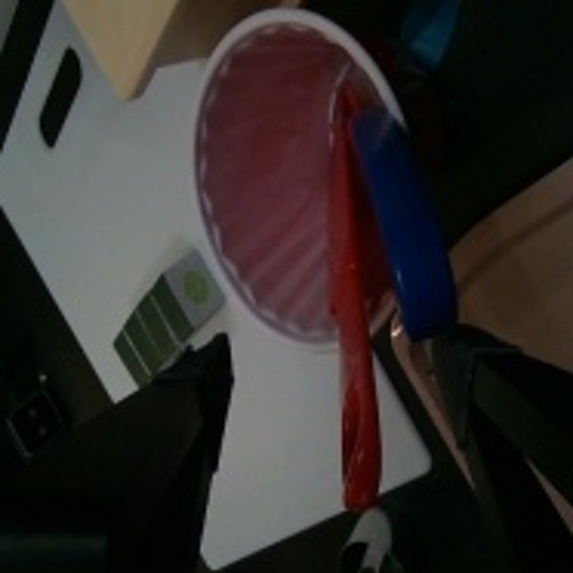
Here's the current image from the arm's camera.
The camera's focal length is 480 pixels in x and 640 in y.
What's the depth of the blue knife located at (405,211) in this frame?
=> Somewhere near 13.1 cm.
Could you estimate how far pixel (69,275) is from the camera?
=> About 47.8 cm.
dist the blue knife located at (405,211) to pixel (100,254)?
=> That's roughly 37.3 cm.
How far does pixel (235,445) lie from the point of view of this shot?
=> About 42.1 cm from the camera.
